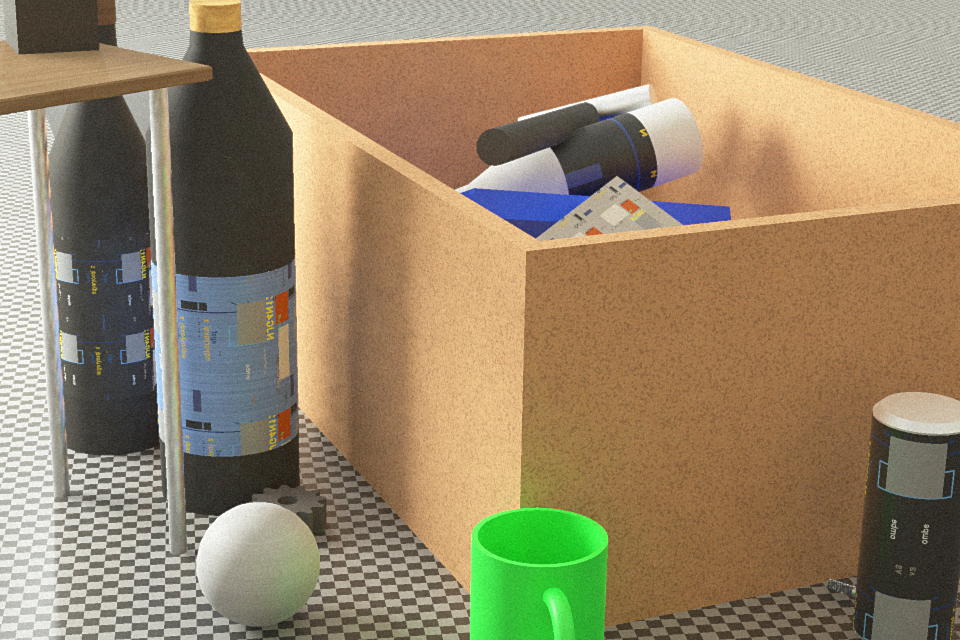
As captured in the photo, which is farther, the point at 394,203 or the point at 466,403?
the point at 394,203

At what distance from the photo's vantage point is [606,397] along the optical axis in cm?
91.9

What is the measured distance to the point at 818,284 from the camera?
3.126ft

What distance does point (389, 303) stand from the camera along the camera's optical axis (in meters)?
1.066

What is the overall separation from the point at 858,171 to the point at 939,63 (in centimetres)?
146.1

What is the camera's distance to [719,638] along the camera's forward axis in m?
0.954

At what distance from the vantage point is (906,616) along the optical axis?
92.6 cm

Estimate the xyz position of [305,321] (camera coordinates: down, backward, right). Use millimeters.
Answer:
(1, -1230, -122)

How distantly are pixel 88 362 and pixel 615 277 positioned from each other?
421 mm

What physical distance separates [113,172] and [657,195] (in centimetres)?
57.0

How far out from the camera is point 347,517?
3.586ft

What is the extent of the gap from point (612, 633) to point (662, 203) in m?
0.410

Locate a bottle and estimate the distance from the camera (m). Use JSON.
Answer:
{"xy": [104, 273], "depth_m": 1.140}

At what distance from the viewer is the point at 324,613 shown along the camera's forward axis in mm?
974

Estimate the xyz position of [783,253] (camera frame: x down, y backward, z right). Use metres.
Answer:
(-0.035, -0.937, 0.162)

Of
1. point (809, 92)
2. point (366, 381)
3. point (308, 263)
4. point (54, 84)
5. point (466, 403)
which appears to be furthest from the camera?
point (809, 92)

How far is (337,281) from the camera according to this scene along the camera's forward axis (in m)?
1.154

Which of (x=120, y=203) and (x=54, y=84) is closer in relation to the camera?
(x=54, y=84)
